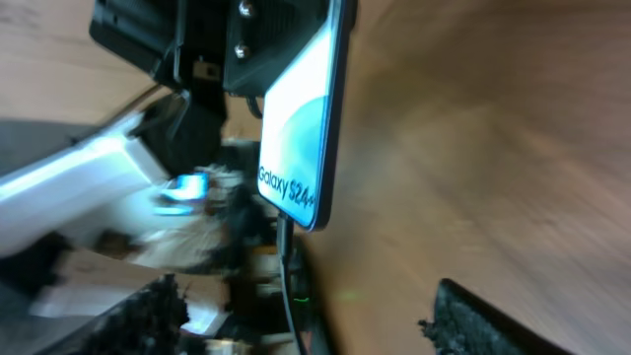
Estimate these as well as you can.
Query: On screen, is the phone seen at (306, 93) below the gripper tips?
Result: No.
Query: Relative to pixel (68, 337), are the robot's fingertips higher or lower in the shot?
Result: Higher.
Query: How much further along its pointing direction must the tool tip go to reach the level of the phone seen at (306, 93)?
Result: 2.5in.
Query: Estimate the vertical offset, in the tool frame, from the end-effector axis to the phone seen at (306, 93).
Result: Up: 1.9in.
